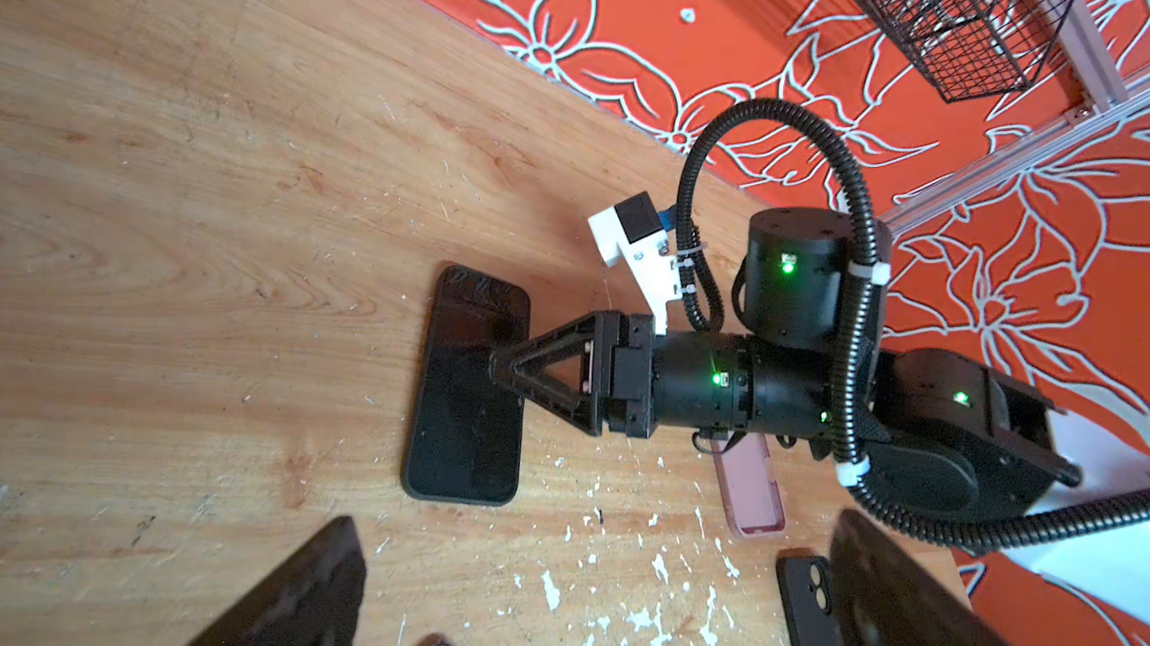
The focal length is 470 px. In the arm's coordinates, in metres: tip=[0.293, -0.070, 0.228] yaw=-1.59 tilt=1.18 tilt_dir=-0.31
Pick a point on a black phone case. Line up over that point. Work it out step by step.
Black phone case: at (454, 273)
Spot straight below the gripper: (337, 599)
Error right in the image ~ 0.024 m
Error up in the image ~ 0.191 m
Image right, in the arm's axes = (cos(yaw), sin(yaw)) = (cos(-1.59), sin(-1.59)) = (-0.019, -1.000)
Image up, in the arm's axes = (-sin(yaw), cos(yaw)) = (1.000, -0.019)
Move = error right * image right + error up * image up = 0.024 * (-0.019, -1.000) + 0.191 * (1.000, -0.019) = (0.191, -0.028) m
Goal = tip + move = (0.293, -0.070) + (0.191, -0.028) = (0.484, -0.098) m
Distance to move = sqrt(0.191**2 + (-0.028)**2) = 0.193 m
Lined up to begin with (within 0.02 m)? 0.193 >= 0.02, so no
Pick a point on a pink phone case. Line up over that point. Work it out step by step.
Pink phone case: at (751, 499)
Spot straight below the gripper: (337, 599)
Error right in the image ~ 0.343 m
Error up in the image ~ 0.081 m
Image right, in the arm's axes = (cos(yaw), sin(yaw)) = (cos(-1.59), sin(-1.59)) = (-0.019, -1.000)
Image up, in the arm's axes = (-sin(yaw), cos(yaw)) = (1.000, -0.019)
Move = error right * image right + error up * image up = 0.343 * (-0.019, -1.000) + 0.081 * (1.000, -0.019) = (0.074, -0.345) m
Goal = tip + move = (0.293, -0.070) + (0.074, -0.345) = (0.367, -0.415) m
Distance to move = sqrt(0.074**2 + (-0.345)**2) = 0.353 m
Lined up to begin with (within 0.02 m)? 0.353 >= 0.02, so no
